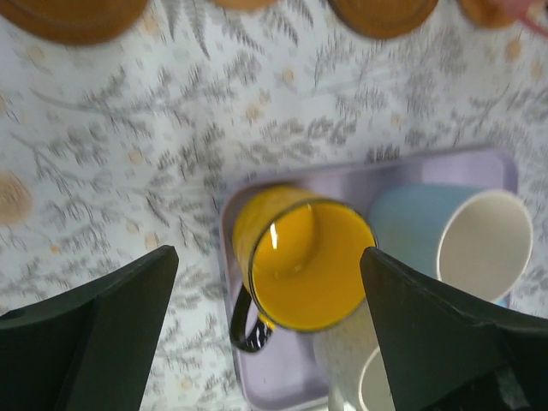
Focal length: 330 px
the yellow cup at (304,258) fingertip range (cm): 14
